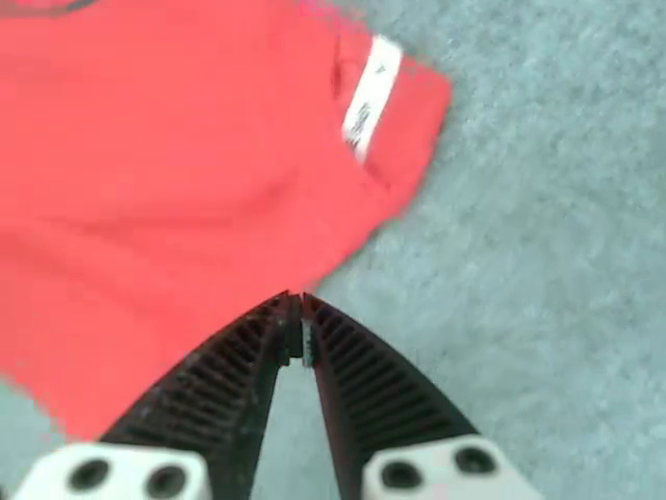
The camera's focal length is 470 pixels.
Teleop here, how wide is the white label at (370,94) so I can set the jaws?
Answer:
about 12 millimetres
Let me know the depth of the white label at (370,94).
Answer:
about 171 millimetres
